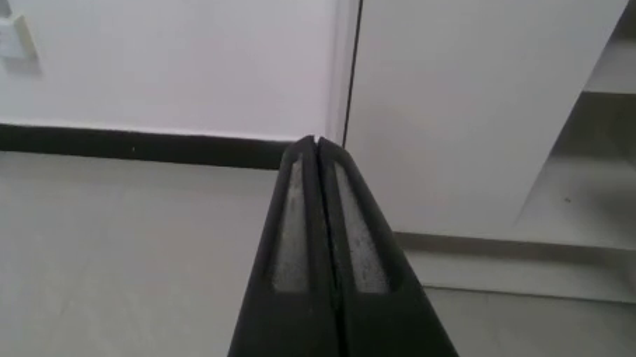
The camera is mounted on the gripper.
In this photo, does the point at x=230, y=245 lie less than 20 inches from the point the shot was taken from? No
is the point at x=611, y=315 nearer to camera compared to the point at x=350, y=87 No
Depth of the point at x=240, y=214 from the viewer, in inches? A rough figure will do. 30 inches
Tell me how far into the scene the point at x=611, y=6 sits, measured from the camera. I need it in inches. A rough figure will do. 16 inches
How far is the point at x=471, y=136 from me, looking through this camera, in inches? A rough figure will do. 20 inches
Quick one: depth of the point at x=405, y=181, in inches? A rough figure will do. 22 inches
